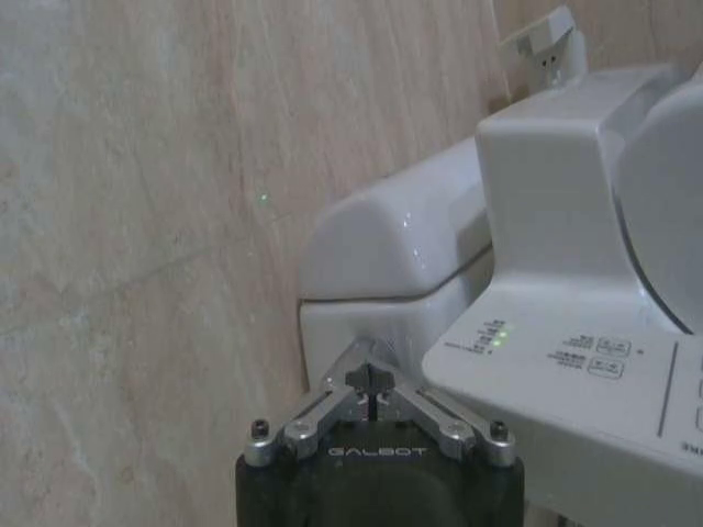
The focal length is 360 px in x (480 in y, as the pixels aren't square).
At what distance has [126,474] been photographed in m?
0.288

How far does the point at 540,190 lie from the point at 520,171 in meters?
0.015

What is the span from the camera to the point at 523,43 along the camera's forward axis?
65.1 cm

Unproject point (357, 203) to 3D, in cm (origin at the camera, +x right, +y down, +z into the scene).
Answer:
(0.5, -4.1, 29.5)

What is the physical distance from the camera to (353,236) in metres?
0.303

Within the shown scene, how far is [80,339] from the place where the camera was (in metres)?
0.271

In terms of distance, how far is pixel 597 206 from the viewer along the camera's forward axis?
0.637ft

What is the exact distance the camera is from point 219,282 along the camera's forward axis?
0.343m

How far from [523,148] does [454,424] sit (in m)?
0.143

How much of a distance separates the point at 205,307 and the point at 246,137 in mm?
137

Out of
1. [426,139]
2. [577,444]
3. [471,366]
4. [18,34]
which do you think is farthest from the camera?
[426,139]

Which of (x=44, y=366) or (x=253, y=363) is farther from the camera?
(x=253, y=363)

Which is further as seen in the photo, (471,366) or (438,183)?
(438,183)

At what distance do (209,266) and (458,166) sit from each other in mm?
244

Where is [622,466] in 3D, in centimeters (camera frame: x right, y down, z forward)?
(10.0, 5.4, 12.7)

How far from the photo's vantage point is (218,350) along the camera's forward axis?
0.340m

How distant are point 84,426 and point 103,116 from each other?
18.4 centimetres

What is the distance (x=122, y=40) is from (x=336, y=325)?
0.846 ft

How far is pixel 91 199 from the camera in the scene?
278mm

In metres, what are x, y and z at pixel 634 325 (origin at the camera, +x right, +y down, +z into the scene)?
(0.143, 0.021, 0.174)

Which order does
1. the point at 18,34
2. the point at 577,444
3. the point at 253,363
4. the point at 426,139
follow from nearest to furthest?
1. the point at 577,444
2. the point at 18,34
3. the point at 253,363
4. the point at 426,139

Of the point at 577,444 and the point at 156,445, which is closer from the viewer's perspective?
the point at 577,444

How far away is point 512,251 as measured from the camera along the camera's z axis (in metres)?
0.234
